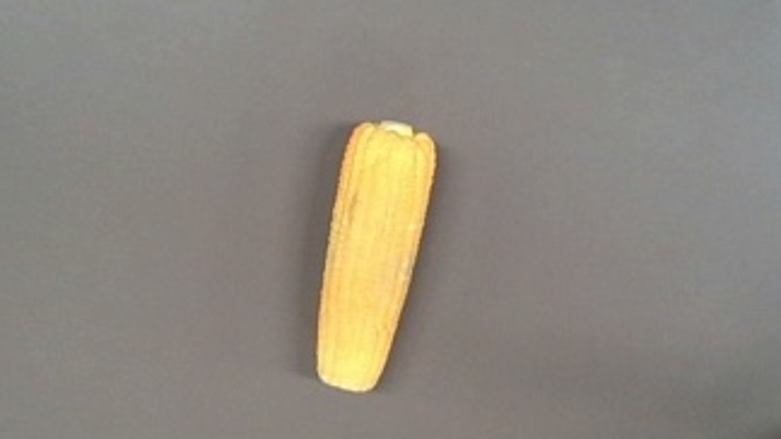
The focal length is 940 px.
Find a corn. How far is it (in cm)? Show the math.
Pixel: (389, 162)
Edge pixels: (346, 390), (396, 124)
Size in the image = √((396 - 346)² + (390 - 124)²) = 271 px
Actual size ≈ 15.7 cm
Distance = focal length · actual size / size in the image = 940 · 15.7 / 271 = 54.5 cm
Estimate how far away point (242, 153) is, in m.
0.546
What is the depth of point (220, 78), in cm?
53.6
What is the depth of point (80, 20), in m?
0.526
